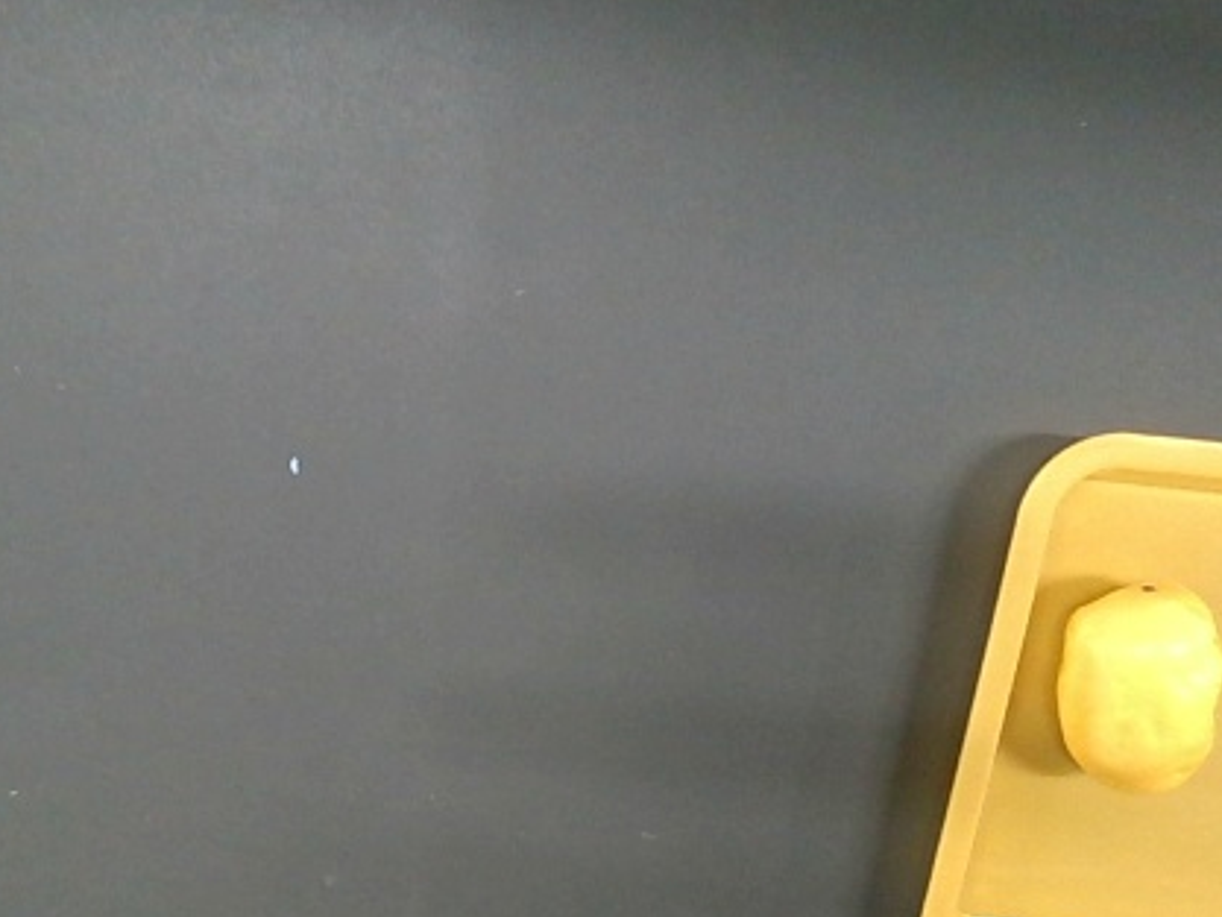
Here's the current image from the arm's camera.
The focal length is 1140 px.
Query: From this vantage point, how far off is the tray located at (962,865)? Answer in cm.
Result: 50.7 cm
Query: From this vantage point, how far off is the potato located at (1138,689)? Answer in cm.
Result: 45.3 cm
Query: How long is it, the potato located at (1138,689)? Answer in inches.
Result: 3.3 in
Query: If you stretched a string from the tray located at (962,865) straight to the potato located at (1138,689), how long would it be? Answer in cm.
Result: 11.0 cm
